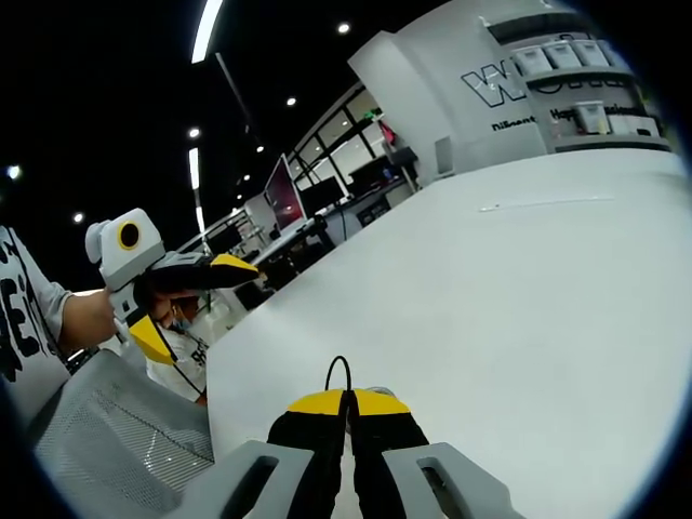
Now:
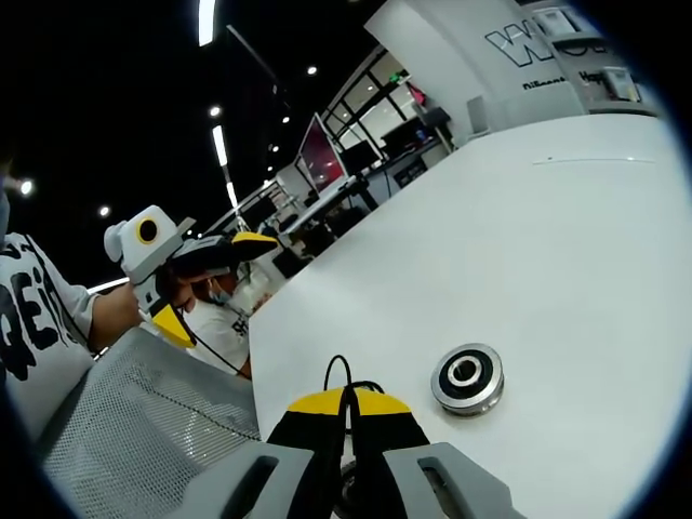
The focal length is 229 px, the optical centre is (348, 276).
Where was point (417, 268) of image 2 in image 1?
[353, 315]
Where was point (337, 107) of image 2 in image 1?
[311, 141]
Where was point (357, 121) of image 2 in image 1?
[328, 156]
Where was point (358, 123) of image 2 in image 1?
[329, 158]
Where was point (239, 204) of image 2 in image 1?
[206, 230]
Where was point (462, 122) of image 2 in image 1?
[428, 162]
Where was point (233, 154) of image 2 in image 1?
[205, 178]
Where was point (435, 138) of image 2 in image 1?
[400, 178]
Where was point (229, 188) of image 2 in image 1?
[198, 213]
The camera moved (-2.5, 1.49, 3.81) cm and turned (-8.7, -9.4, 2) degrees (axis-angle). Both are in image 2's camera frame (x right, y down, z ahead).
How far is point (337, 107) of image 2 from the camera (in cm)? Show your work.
Same point in image 1: (311, 141)
Lens distortion: too large to triangulate
Depth by eye ≈ 374.8 cm
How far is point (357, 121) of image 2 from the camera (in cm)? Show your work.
Same point in image 1: (328, 156)
Lens distortion: too large to triangulate
Depth by eye ≈ 381.3 cm
